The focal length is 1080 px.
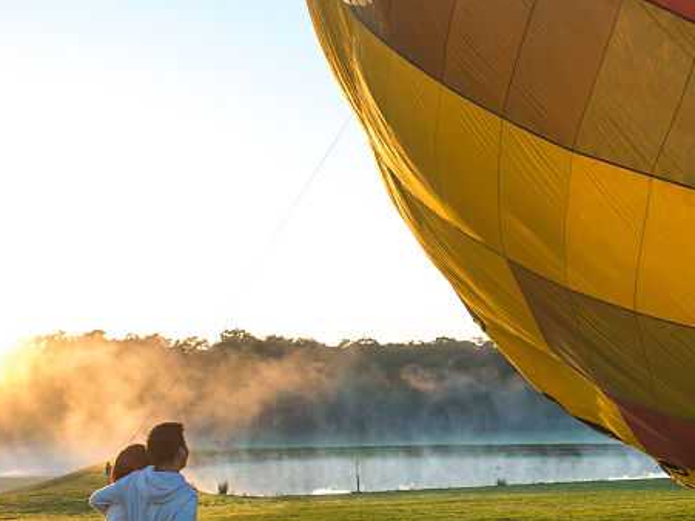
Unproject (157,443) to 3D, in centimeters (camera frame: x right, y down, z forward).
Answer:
(-80, 79, 479)

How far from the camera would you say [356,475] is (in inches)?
1580

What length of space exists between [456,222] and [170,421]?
5110 millimetres

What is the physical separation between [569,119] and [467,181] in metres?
1.32

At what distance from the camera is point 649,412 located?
8886 millimetres

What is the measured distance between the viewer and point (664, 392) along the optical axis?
8.39 meters

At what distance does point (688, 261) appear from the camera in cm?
738

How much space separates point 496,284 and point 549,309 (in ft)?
2.83

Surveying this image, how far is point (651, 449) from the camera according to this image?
999 cm

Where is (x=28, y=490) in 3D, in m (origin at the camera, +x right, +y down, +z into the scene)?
(-7.23, 5.34, 25.92)

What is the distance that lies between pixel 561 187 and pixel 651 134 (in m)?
0.84

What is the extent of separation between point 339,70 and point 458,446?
2411 inches

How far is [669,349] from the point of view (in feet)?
26.0

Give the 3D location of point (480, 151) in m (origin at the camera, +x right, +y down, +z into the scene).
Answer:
(1.03, -0.84, 8.34)

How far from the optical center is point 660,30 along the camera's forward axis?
275 inches

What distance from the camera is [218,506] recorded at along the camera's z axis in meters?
19.0

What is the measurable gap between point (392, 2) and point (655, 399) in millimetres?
3827

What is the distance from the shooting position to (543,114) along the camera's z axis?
7688 mm
